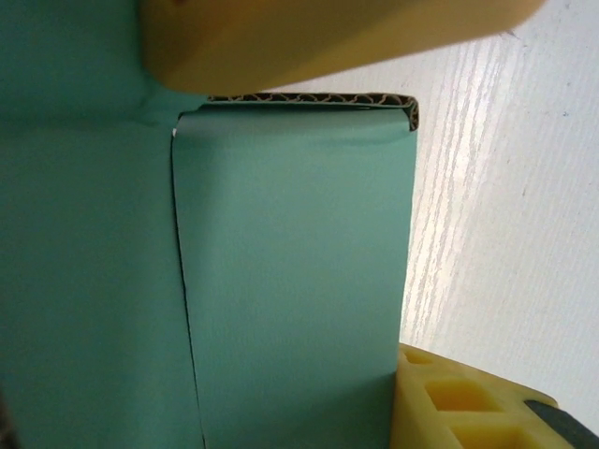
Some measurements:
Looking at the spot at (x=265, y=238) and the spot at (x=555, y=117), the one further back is the spot at (x=555, y=117).
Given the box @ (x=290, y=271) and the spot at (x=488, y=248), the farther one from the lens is the spot at (x=488, y=248).
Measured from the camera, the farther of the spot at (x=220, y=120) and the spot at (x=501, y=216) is the spot at (x=501, y=216).
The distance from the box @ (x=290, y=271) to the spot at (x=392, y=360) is 2.7 centimetres.
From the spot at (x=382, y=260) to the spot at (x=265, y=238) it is 2.0 centimetres.
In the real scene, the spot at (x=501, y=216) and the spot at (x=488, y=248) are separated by 1.7 centimetres, point to point.
